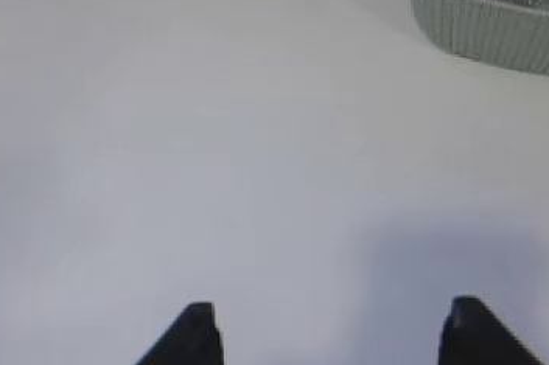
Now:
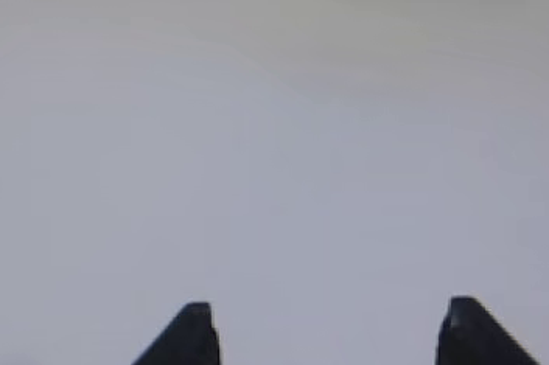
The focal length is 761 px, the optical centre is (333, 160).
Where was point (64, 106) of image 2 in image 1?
[218, 207]
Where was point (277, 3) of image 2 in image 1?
[435, 96]
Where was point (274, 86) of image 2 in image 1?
[424, 206]
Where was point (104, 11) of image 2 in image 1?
[260, 89]
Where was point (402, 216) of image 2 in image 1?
out of view
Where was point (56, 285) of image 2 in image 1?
out of view
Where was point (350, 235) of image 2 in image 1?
out of view
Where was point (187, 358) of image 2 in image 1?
on the gripper
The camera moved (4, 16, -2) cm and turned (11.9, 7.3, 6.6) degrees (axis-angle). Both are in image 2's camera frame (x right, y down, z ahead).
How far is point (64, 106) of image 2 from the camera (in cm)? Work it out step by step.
In image 1: (218, 207)
Lens distortion: small
With the camera's turn undone = (218, 207) rotated by (-11.9, -7.3, -6.6) degrees = (126, 394)
Shift in y = 394 − 106 = 288 px
Pixels from centre = 394 − 160 = 234 px
Depth = (focal length × move down − pixels from centre × move ahead) ÷ shift = (761 × 16 − 234 × (-2)) ÷ 288 = (12176 − (-468)) ÷ 288 = 12644 ÷ 288 = 43.9 cm
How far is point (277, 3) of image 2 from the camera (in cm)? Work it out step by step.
In image 1: (435, 96)
Lens distortion: small
With the camera's turn undone = (435, 96) rotated by (-11.9, -7.3, -6.6) degrees = (339, 249)
Shift in y = 249 − 3 = 246 px
Pixels from centre = 249 − 160 = 89 px
Depth = (focal length × move down − pixels from centre × move ahead) ÷ shift = (761 × 16 − 89 × (-2)) ÷ 246 = (12176 − (-178)) ÷ 246 = 12354 ÷ 246 = 50.2 cm
